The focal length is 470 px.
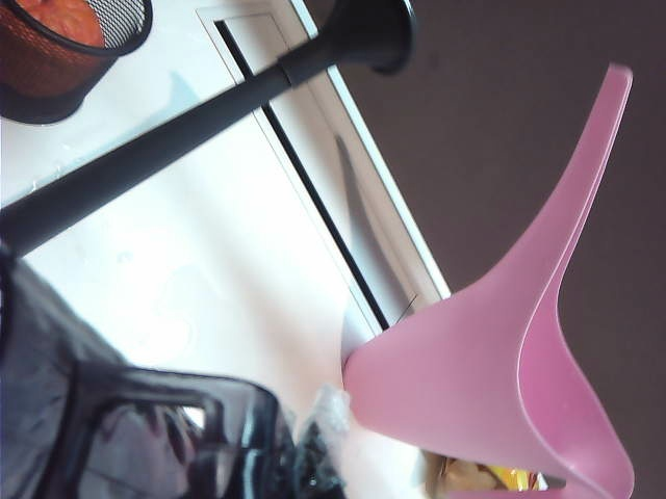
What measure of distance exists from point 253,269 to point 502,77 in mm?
308

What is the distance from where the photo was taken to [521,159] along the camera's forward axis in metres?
0.496

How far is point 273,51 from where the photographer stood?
1.694ft

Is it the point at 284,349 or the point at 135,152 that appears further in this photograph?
the point at 284,349

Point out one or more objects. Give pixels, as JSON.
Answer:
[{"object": "cup", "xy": [104, 426]}]

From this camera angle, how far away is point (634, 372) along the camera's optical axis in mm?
533

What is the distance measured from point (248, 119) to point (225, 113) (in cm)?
24.0

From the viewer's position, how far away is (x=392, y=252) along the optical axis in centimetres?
58.3

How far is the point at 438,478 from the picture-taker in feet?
1.767

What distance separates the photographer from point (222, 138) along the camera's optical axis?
1.418 ft

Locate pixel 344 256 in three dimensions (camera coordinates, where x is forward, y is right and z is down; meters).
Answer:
(0.515, 0.007, 0.009)

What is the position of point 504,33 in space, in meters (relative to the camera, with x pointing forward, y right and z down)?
(0.452, 0.157, -0.204)

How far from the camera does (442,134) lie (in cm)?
53.2

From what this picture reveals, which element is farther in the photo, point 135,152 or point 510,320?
point 510,320

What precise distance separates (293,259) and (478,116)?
0.246 meters

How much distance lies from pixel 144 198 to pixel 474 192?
35.4 centimetres

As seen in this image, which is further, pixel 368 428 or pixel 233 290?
pixel 368 428

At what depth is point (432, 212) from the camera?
1.918 feet
